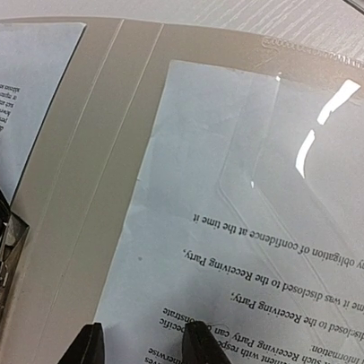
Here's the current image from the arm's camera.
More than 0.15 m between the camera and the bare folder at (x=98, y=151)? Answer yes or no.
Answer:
No.
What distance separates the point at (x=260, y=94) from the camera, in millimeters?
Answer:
103 mm.
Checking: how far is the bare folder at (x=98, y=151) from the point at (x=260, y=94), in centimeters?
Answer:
6.5 cm.
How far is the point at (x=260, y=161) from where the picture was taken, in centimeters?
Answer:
9.9 cm.
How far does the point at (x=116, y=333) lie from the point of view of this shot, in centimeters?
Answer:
9.9 cm.
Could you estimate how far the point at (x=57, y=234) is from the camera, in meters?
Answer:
0.112 m.
